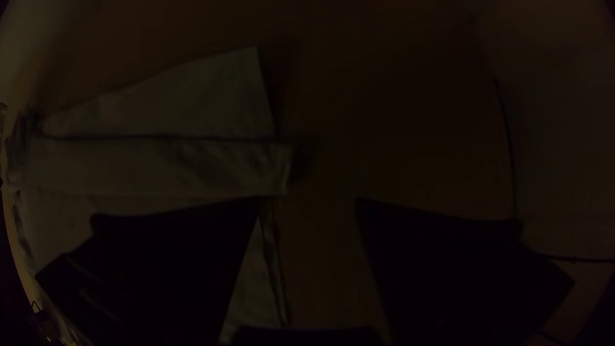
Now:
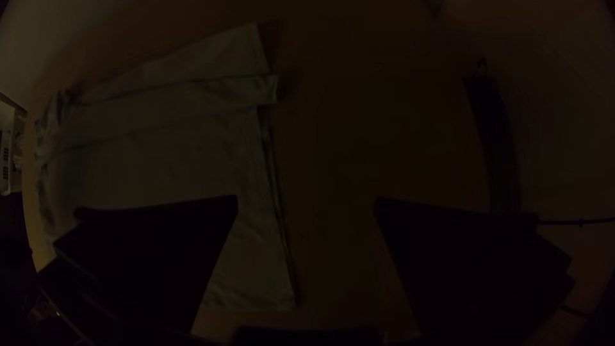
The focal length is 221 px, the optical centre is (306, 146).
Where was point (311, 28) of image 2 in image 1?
[342, 63]
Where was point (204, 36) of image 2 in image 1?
[179, 60]
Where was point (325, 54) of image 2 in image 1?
[362, 112]
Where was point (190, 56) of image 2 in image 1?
[157, 93]
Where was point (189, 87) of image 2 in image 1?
[155, 148]
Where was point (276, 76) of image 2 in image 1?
[286, 150]
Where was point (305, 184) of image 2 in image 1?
[320, 299]
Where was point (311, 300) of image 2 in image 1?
out of view
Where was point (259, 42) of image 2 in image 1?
[261, 81]
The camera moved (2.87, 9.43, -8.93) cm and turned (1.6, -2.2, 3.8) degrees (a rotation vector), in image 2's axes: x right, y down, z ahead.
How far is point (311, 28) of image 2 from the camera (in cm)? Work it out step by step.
Match in image 1: (342, 63)
Lens distortion: too large to triangulate
Depth by eye ≈ 28.4 cm
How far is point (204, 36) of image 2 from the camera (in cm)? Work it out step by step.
Match in image 1: (179, 60)
Lens distortion: too large to triangulate
Depth by eye ≈ 27.8 cm
